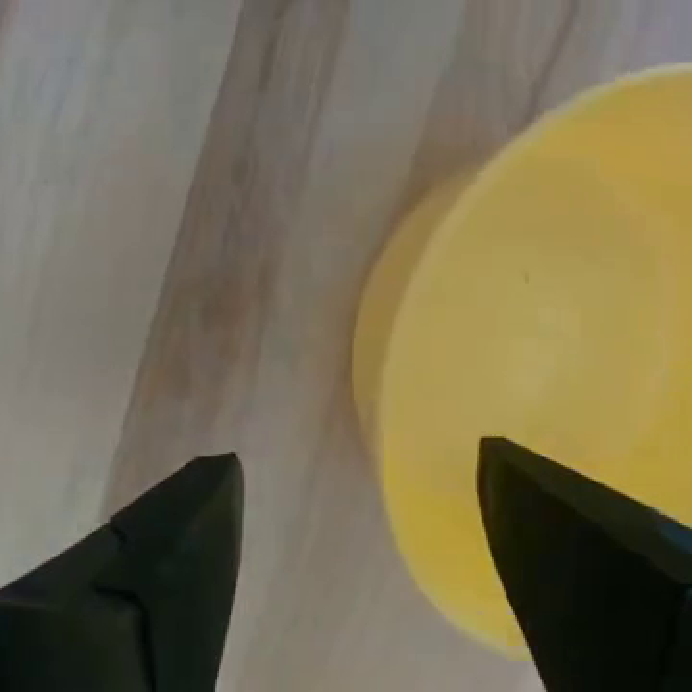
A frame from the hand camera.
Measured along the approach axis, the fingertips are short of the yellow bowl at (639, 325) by 2.4 in.
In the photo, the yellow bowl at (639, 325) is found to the right of the gripper.
